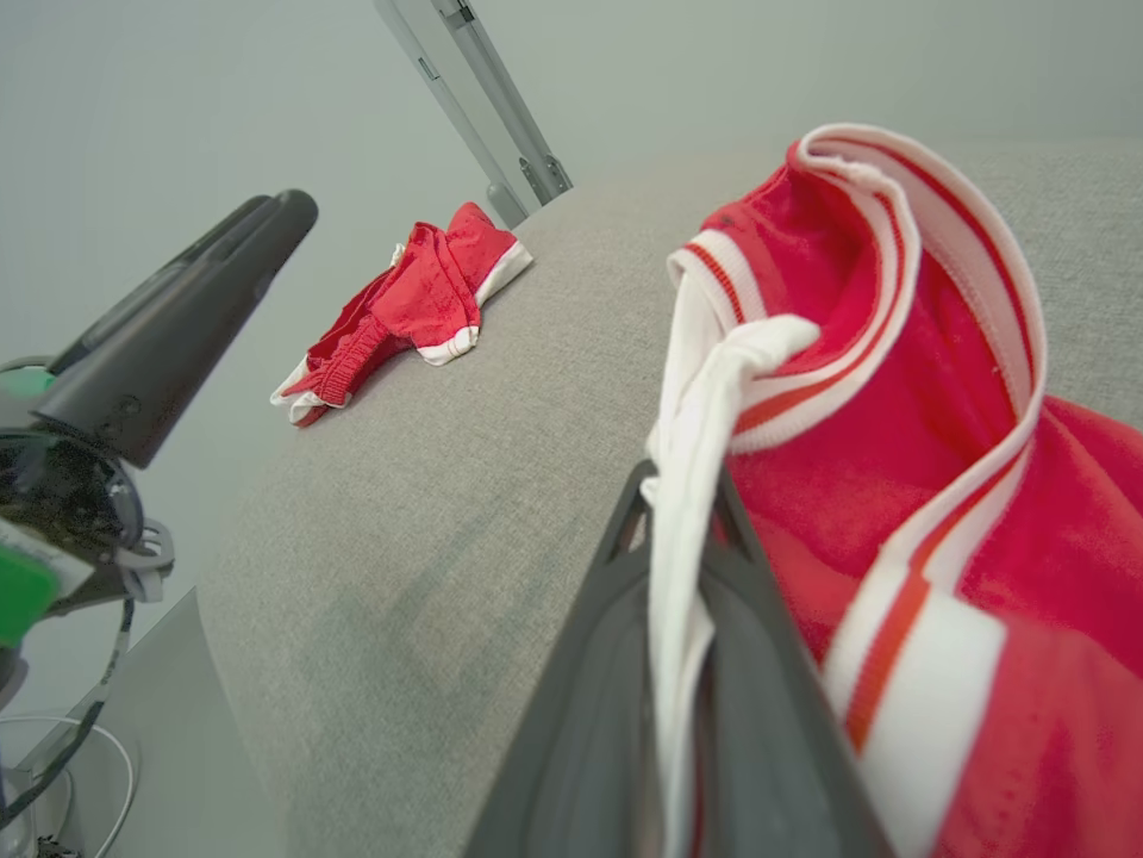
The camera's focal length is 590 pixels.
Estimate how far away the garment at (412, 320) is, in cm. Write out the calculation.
Physical size ≈ 17.0 cm
Edge pixels: (339, 406), (494, 227)
Size in the image = √((494 - 339)² + (406 - 227)²) = 237 px
Distance from the camera = focal length × physical size / size in the image = 590 × 17.0 / 237 = 42.3 cm
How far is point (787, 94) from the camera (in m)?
0.69
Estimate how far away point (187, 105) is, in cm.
74.7
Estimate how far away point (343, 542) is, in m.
0.31
